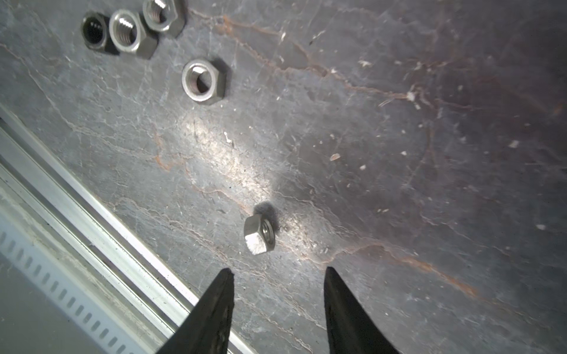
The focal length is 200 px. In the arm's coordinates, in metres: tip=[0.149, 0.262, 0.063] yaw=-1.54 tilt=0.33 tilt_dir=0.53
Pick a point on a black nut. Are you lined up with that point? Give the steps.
Black nut: at (95, 21)
Where the gripper would land: (288, 228)
Error right in the picture ~ -0.126 m
Error up in the picture ~ 0.132 m
Picture right, in the arm's axes = (cos(yaw), sin(yaw)) = (cos(-1.54), sin(-1.54)) = (0.031, -1.000)
Picture up, in the arm's axes = (-sin(yaw), cos(yaw)) = (1.000, 0.031)
Move = error right * picture right + error up * picture up = -0.126 * (0.031, -1.000) + 0.132 * (1.000, 0.031) = (0.128, 0.130) m
Target = tip + move = (0.149, 0.262) + (0.128, 0.130) = (0.277, 0.392) m
Distance to move = sqrt(0.128**2 + 0.130**2) = 0.182 m
Lined up (within 0.02 m)? 0.182 >= 0.02, so no
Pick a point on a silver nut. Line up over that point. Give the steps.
Silver nut: at (134, 39)
Where the gripper would land: (288, 228)
Error right in the picture ~ -0.105 m
Error up in the picture ~ 0.123 m
Picture right, in the arm's axes = (cos(yaw), sin(yaw)) = (cos(-1.54), sin(-1.54)) = (0.031, -1.000)
Picture up, in the arm's axes = (-sin(yaw), cos(yaw)) = (1.000, 0.031)
Move = error right * picture right + error up * picture up = -0.105 * (0.031, -1.000) + 0.123 * (1.000, 0.031) = (0.120, 0.109) m
Target = tip + move = (0.149, 0.262) + (0.120, 0.109) = (0.269, 0.371) m
Distance to move = sqrt(0.120**2 + 0.109**2) = 0.162 m
Lined up before the move (within 0.02 m)? 0.162 >= 0.02, so no
